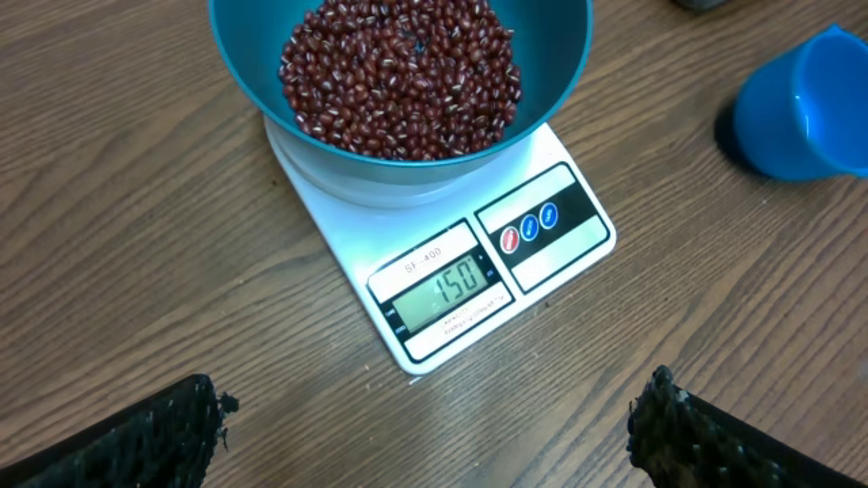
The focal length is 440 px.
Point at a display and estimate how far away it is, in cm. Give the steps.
Position in the image: (459, 282)
Opposite edges: (401, 316), (479, 269)
Apparent span = √((479 − 401)² + (316 − 269)²) = 91 px
True span ≈ 5.1 cm
Distance = focal length × true span / apparent span = 440 × 5.1 / 91 = 24.7 cm
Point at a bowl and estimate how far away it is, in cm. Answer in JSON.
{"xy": [549, 22], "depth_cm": 22.2}
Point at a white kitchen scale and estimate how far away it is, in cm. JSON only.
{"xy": [459, 248], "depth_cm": 25.0}
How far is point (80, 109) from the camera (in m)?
0.27
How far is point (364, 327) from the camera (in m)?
0.25
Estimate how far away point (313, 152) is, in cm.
18.9
